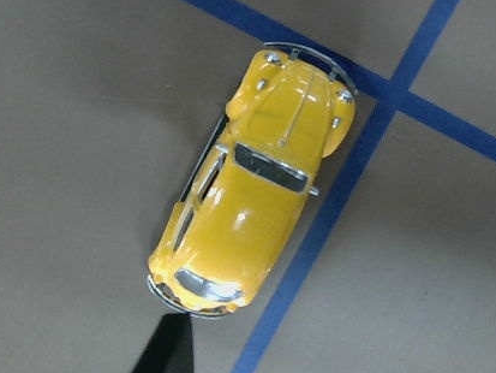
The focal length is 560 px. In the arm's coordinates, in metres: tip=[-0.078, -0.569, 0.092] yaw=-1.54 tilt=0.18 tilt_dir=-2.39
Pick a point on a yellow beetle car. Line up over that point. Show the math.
Yellow beetle car: pixel (290, 114)
Where the gripper would land: (317, 201)
Gap right in the picture: about -0.015 m
Gap up in the picture: about 0.047 m
Picture right, in the arm's axes = (cos(yaw), sin(yaw)) = (cos(-1.54), sin(-1.54)) = (0.031, -1.000)
Picture up, in the arm's axes = (-sin(yaw), cos(yaw)) = (1.000, 0.031)
Move = gap right * picture right + gap up * picture up = -0.015 * (0.031, -1.000) + 0.047 * (1.000, 0.031) = (0.047, 0.016) m
Goal = tip + move = (-0.078, -0.569) + (0.047, 0.016) = (-0.031, -0.553) m
Length of the move = sqrt(0.047^2 + 0.016^2) = 0.050 m
Lined up already (within 0.02 m)? 0.050 >= 0.02, so no
